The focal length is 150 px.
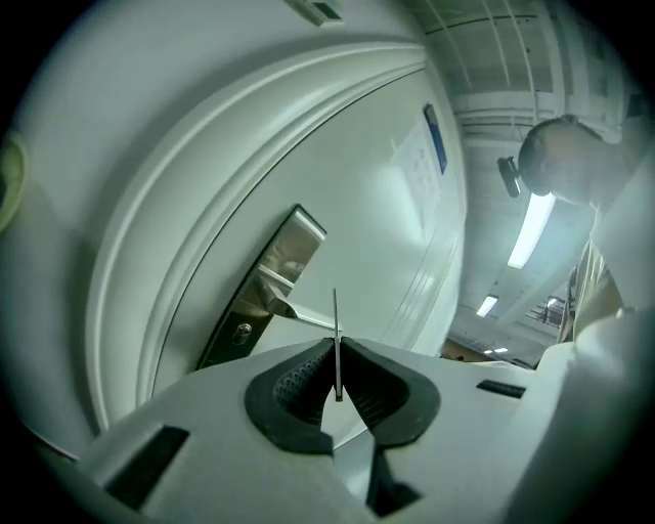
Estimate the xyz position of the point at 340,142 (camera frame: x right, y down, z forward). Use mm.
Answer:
(14, -206, 228)

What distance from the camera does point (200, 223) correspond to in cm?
14.2

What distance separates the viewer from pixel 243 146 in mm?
140

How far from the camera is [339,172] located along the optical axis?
0.245 m

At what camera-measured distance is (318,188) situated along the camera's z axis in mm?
231

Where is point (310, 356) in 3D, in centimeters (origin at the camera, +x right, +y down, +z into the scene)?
(-1.3, 5.5, 8.1)

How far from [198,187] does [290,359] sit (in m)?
0.185

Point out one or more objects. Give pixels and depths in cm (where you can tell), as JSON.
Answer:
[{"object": "steel lock plate", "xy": [269, 288], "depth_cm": 20.0}, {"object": "thin metal key", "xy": [337, 329]}]

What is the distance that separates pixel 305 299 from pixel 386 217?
10.39 inches

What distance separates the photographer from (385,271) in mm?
410

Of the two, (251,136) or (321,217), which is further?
(321,217)

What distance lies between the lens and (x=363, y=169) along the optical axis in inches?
10.83

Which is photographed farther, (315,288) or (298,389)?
(315,288)

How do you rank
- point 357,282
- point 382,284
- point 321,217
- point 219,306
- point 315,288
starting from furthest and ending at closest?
point 382,284 → point 357,282 → point 315,288 → point 321,217 → point 219,306

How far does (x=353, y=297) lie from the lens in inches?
13.89

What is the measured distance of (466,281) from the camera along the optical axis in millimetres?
2235

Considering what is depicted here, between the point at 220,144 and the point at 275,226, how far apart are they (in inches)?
4.81

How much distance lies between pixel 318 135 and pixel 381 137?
0.557ft
